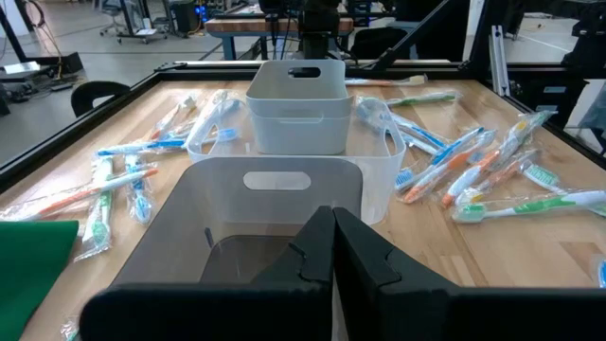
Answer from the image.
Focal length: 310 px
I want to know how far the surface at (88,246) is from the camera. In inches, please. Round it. Roughly 11in.
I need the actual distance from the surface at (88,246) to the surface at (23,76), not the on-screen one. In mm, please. Roughly 4572mm.
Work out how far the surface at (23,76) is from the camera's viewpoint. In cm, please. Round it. Roughly 349cm.
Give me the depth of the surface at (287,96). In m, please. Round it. Roughly 0.58m.
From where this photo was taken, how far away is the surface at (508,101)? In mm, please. Roughly 607mm.
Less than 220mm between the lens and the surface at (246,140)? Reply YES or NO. NO.
